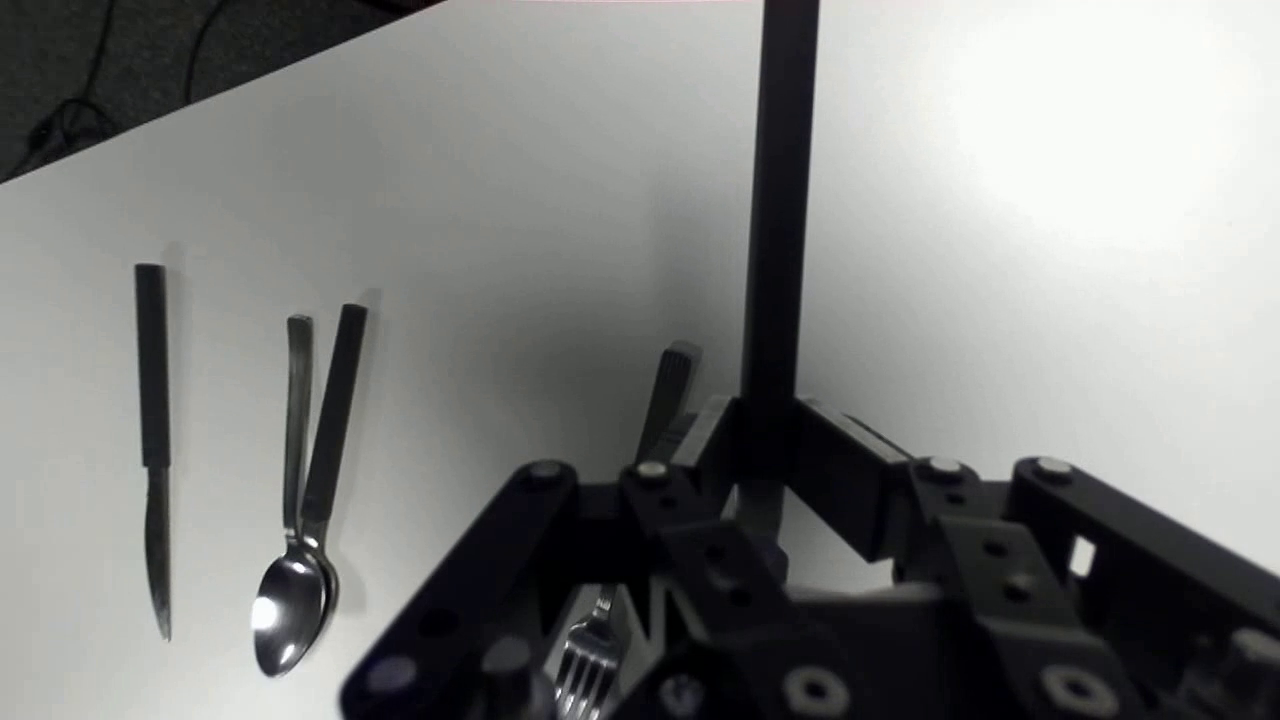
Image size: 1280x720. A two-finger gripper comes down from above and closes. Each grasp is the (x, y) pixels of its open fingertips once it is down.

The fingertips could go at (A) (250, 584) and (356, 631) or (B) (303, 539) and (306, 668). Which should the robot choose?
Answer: A

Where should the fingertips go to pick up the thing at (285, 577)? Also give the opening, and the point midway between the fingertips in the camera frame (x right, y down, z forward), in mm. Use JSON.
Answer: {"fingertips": [[243, 608], [359, 559]], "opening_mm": 86, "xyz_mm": [-173, 119, 359]}

